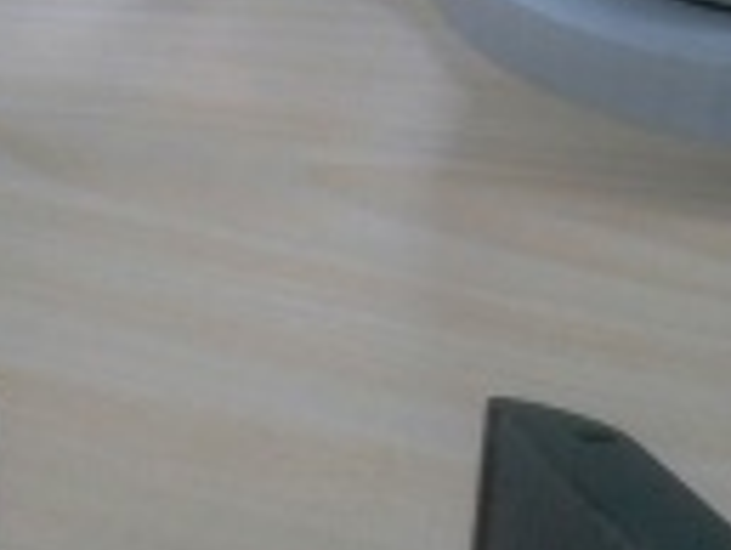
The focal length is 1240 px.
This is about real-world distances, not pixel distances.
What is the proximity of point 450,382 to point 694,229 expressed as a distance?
0.178 feet

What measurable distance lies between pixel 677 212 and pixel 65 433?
0.362 ft

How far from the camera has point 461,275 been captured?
0.214 meters

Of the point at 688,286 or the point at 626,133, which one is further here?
the point at 626,133

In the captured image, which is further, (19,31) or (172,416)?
(19,31)

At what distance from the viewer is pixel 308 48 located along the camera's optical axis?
0.905 ft

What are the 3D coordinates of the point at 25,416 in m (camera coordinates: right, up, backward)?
(-0.054, -0.022, -0.190)

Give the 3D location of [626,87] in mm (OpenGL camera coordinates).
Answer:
(46, 34, -246)

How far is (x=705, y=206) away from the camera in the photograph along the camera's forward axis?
0.225m

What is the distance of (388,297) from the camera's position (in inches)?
8.28

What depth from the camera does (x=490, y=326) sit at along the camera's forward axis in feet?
0.670

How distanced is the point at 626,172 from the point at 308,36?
0.082m

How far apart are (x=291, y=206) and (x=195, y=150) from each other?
29 mm

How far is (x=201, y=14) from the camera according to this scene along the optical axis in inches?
11.49

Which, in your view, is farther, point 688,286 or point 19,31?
point 19,31

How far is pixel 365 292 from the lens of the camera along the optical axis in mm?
211

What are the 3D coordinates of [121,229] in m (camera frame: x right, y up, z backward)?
(-0.046, 0.009, -0.229)

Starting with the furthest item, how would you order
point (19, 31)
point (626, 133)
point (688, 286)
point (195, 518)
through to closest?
point (19, 31) → point (626, 133) → point (688, 286) → point (195, 518)

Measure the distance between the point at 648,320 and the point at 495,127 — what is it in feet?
0.197

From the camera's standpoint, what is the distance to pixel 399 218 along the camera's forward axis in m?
0.227

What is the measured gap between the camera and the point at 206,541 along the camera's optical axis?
171 mm

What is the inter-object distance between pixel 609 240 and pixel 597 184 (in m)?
0.017

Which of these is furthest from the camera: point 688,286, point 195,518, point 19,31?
point 19,31
